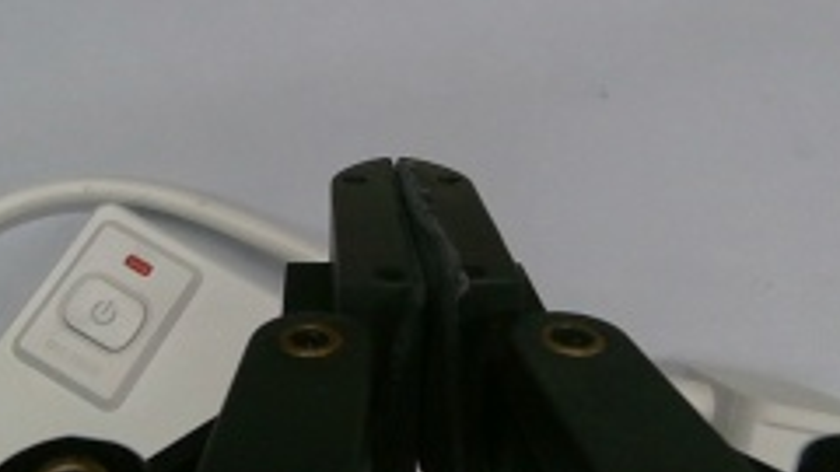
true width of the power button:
1.7 cm
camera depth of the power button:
17.5 cm
